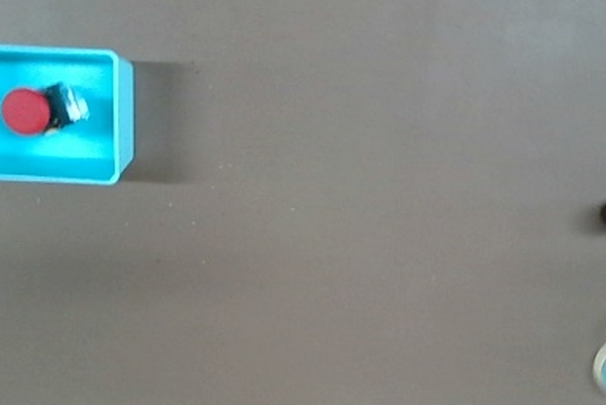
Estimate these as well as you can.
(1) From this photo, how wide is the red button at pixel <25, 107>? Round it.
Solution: That'd be about 4 cm.
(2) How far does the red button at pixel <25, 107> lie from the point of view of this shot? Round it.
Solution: Roughly 48 cm from the viewpoint.
